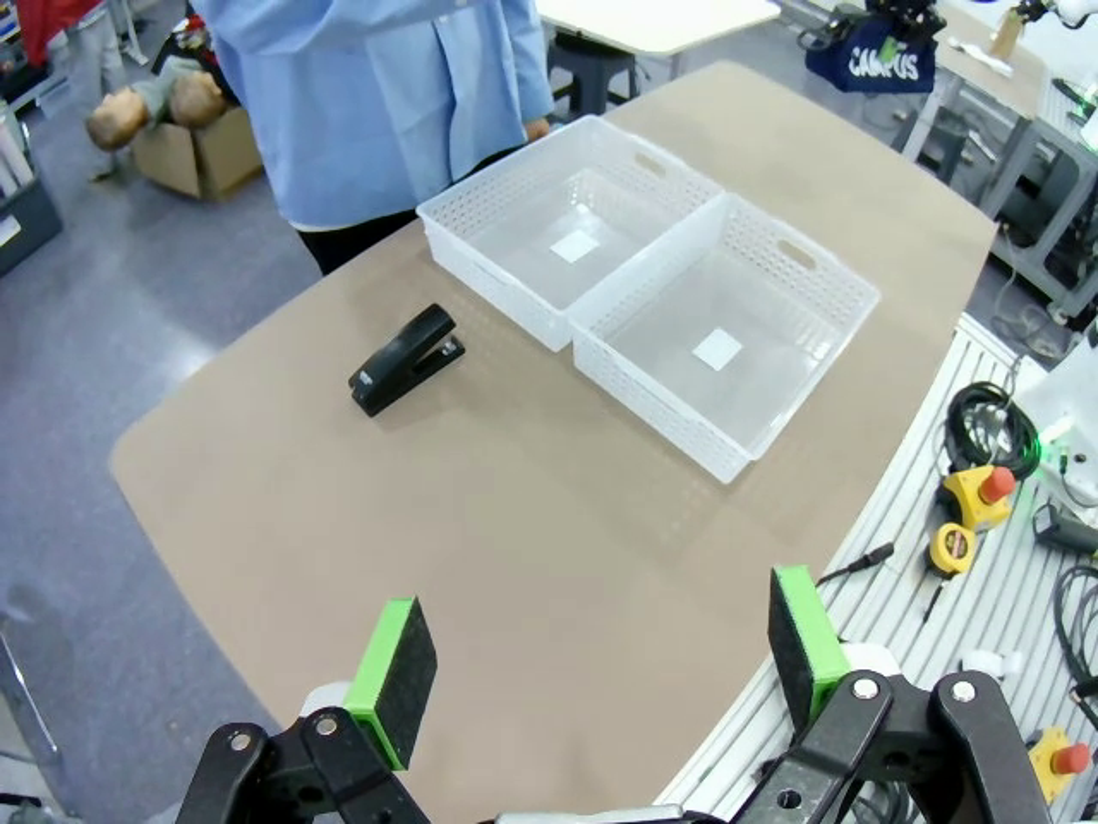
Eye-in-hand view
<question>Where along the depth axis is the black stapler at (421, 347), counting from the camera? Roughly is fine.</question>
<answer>about 0.57 m</answer>
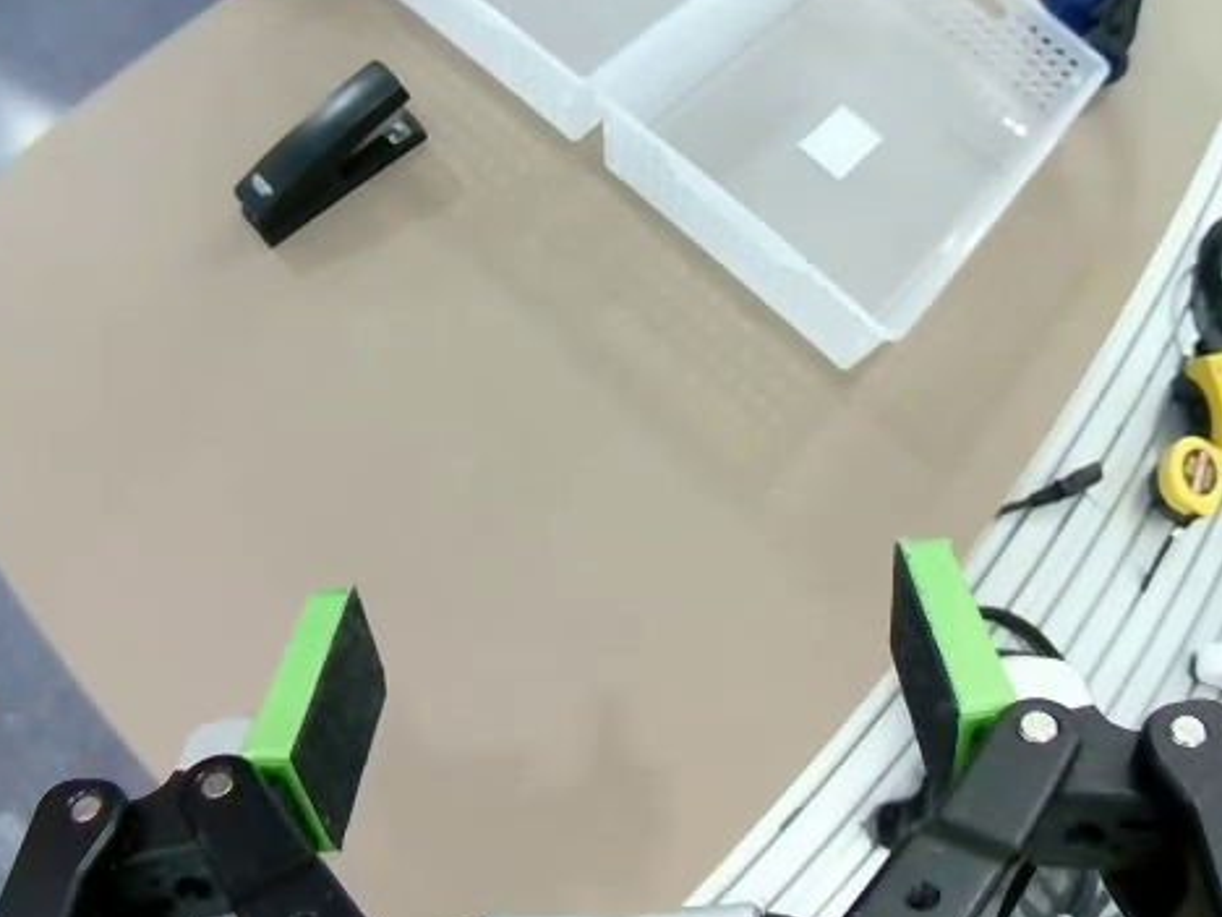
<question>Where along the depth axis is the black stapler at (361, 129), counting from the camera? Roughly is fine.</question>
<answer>about 0.52 m</answer>
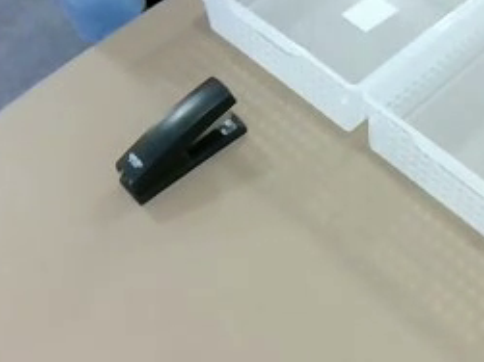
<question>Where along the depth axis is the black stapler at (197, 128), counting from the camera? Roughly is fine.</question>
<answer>about 0.57 m</answer>
